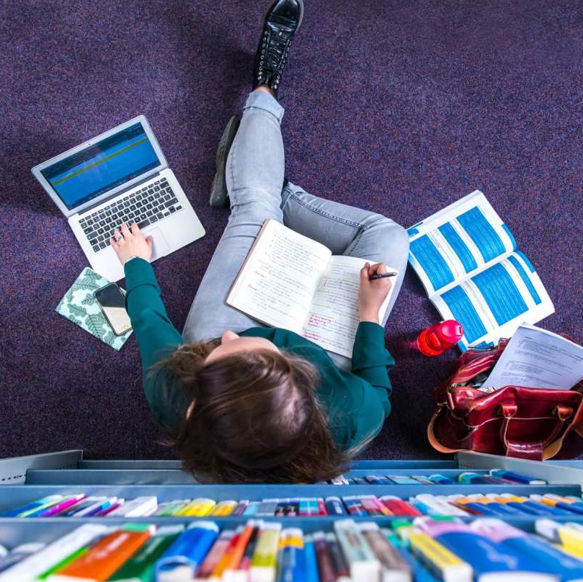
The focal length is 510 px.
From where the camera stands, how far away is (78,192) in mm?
1513

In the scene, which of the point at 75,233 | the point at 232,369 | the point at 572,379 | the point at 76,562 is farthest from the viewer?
the point at 75,233

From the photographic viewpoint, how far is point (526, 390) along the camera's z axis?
1.29 metres

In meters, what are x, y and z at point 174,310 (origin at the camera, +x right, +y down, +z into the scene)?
(-0.37, 0.06, 1.62)

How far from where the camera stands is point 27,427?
61.0 inches

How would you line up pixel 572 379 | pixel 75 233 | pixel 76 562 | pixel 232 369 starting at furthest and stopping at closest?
pixel 75 233, pixel 572 379, pixel 232 369, pixel 76 562

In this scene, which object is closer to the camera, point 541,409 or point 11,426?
point 541,409

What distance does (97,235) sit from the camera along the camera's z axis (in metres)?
1.54

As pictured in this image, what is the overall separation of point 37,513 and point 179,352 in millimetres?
406

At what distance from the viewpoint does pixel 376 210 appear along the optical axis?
1.68m

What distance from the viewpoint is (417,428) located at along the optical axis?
1.57 meters

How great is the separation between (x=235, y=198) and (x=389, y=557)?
108 cm

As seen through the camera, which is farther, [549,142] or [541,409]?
[549,142]

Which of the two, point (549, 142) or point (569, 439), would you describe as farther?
point (549, 142)

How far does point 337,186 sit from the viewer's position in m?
1.69

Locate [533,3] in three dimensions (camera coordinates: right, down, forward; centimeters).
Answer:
(84, -100, 176)

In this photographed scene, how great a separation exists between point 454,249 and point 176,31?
1175 mm

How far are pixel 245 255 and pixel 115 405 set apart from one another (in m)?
0.64

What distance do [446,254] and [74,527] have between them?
1267mm

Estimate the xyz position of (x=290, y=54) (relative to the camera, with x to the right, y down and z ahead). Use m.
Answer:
(0.00, -0.80, 1.73)

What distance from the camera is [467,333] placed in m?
1.57

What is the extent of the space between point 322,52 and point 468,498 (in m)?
1.47

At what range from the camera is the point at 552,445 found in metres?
1.36
